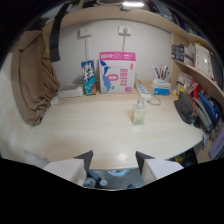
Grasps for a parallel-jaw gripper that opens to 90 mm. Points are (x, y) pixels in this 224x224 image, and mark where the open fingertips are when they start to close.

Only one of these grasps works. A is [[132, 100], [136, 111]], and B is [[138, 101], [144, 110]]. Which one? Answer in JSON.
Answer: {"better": "B", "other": "slips"}

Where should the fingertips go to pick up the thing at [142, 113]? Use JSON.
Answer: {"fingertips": [[130, 104], [149, 107]]}

